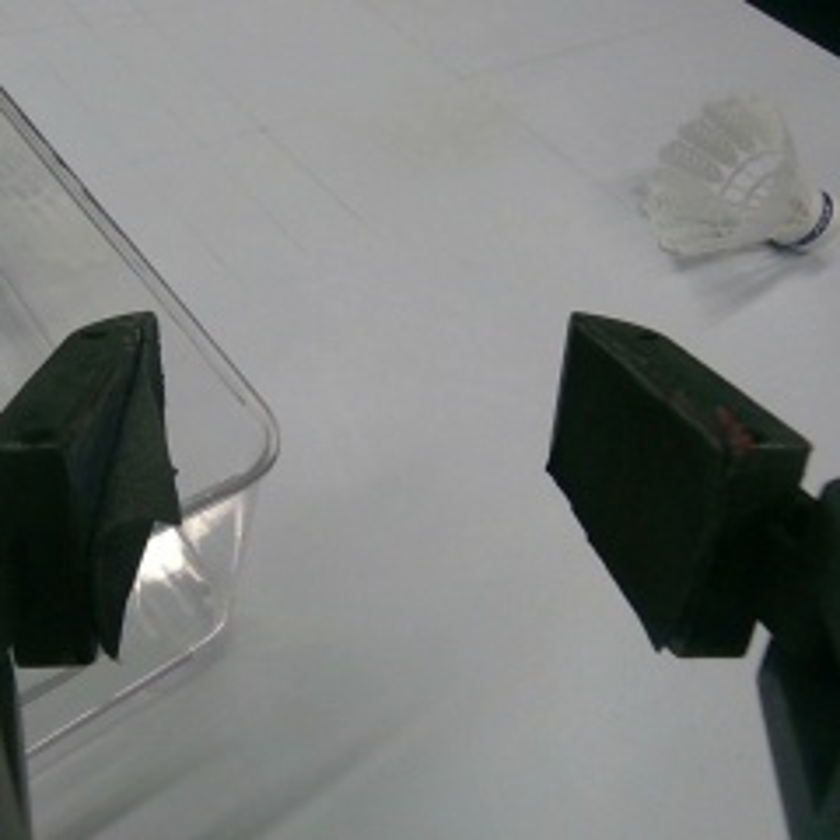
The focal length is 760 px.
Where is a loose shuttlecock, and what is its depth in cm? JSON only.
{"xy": [740, 180], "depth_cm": 32.0}
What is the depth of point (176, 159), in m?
0.291
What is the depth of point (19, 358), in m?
0.218
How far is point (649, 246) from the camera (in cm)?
31.6
